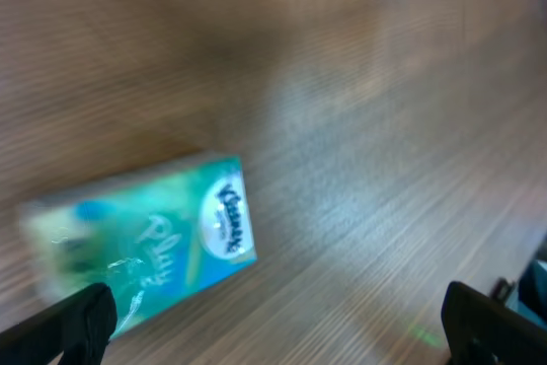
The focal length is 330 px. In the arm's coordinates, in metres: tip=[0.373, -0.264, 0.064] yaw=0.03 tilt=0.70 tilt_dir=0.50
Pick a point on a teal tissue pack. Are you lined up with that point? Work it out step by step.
Teal tissue pack: pixel (144, 232)
Going straight down, the gripper lands at: (208, 252)
Error right in the picture ≈ -0.024 m
Error up in the picture ≈ 0.014 m
Picture right, in the arm's axes = (cos(yaw), sin(yaw)) = (cos(0.03), sin(0.03)) = (1.000, 0.030)
Picture up, in the arm's axes = (-sin(yaw), cos(yaw)) = (-0.030, 1.000)
Move = error right × picture right + error up × picture up = -0.024 × (1.000, 0.030) + 0.014 × (-0.030, 1.000) = (-0.024, 0.013) m
Target = tip + move = (0.373, -0.264) + (-0.024, 0.013) = (0.349, -0.251) m
Length of the move = √((-0.024)² + 0.013²) = 0.027 m
Lined up (within 0.02 m)? 0.027 ≥ 0.02, so no
